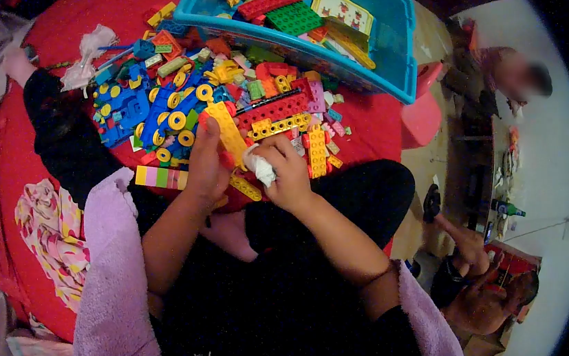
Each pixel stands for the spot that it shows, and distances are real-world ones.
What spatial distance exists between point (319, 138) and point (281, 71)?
145 millimetres

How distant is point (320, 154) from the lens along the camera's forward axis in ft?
1.352

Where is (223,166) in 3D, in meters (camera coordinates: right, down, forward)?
(-0.084, -0.017, 0.288)

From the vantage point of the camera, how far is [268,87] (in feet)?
1.180

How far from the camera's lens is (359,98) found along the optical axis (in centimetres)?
43.5

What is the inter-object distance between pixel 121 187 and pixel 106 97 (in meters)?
0.189

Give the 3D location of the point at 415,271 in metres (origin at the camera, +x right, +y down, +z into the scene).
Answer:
(1.088, 0.723, 1.360)

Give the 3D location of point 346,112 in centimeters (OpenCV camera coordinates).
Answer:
(13.7, -14.2, 43.5)

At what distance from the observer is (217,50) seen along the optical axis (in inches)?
12.48

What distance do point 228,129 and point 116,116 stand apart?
0.215m

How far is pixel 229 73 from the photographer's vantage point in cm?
33.3

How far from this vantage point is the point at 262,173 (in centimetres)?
27.5

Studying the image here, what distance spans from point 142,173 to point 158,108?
0.358ft

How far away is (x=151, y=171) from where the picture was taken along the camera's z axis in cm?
29.7

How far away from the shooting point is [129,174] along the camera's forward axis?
0.291 m

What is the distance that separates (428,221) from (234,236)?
150.9 centimetres

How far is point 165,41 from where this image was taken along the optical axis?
0.284 metres
